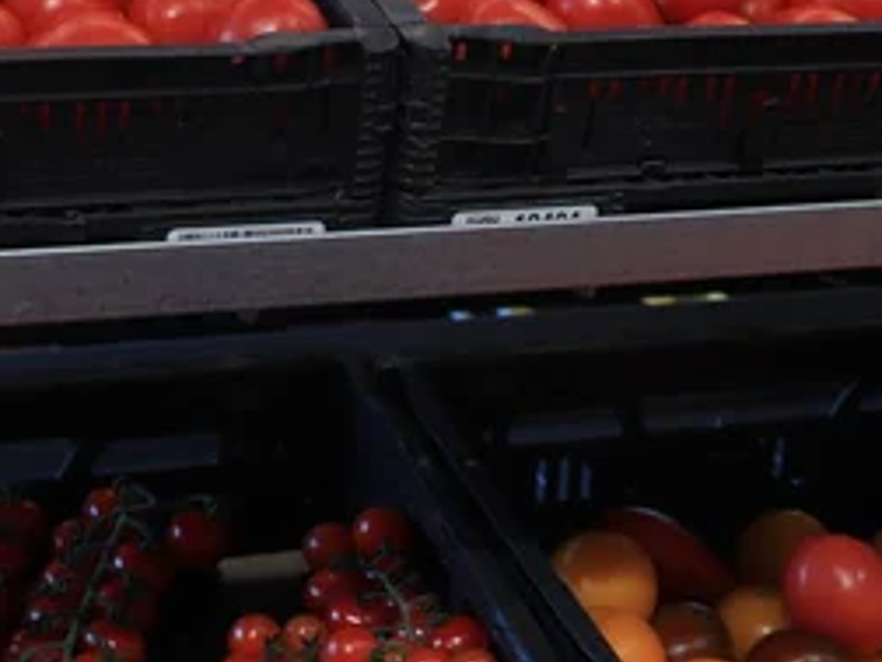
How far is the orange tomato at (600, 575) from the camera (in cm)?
257.2
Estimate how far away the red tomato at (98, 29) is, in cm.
187.8
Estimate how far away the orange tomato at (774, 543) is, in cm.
272.8
